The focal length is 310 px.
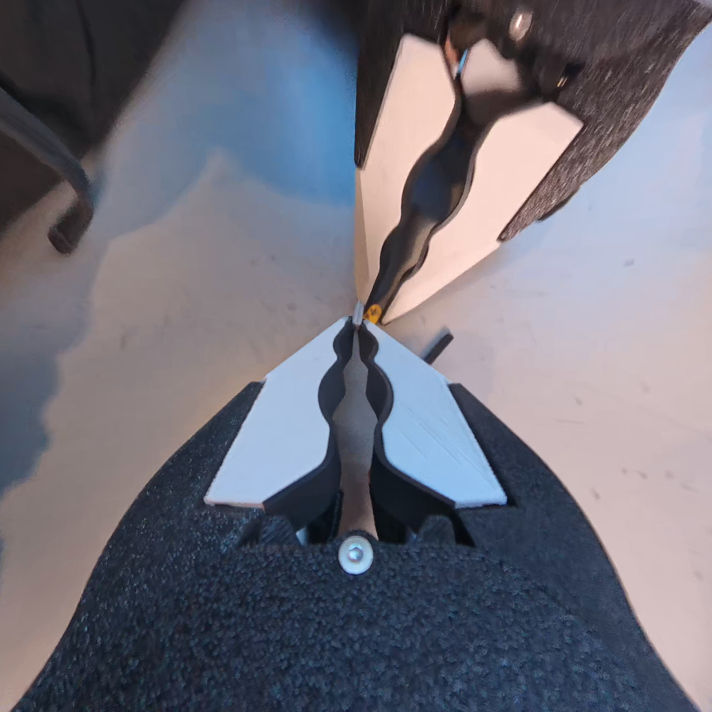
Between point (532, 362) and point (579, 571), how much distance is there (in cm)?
12.8

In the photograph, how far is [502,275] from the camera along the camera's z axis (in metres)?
0.170

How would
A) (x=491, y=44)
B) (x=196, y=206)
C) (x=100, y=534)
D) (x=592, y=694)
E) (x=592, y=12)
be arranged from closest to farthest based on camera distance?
(x=592, y=694)
(x=592, y=12)
(x=491, y=44)
(x=100, y=534)
(x=196, y=206)

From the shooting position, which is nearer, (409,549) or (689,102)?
(409,549)

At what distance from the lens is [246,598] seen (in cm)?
4.7

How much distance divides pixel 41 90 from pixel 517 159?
197 mm

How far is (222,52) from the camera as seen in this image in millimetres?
184

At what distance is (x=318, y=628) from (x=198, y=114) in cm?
23.7

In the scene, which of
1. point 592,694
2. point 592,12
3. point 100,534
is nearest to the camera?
point 592,694

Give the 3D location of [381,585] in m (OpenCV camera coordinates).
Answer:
(0.004, 0.035, 0.048)

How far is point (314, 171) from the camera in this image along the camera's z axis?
176mm

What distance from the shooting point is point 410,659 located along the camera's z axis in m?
0.041

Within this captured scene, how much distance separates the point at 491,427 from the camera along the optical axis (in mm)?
80

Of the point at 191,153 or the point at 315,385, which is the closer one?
the point at 315,385

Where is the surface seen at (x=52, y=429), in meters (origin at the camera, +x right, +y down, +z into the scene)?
(-0.146, 0.035, 0.152)

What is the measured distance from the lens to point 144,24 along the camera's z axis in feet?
0.550

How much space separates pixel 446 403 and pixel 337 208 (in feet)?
0.436

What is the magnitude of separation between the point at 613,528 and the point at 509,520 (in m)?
0.145

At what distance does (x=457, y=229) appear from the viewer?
0.122 meters

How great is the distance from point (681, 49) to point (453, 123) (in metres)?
0.061

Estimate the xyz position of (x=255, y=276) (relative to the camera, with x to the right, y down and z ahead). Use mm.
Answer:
(-53, -43, 166)

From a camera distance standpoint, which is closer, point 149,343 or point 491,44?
point 491,44

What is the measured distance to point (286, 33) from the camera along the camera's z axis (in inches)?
7.39
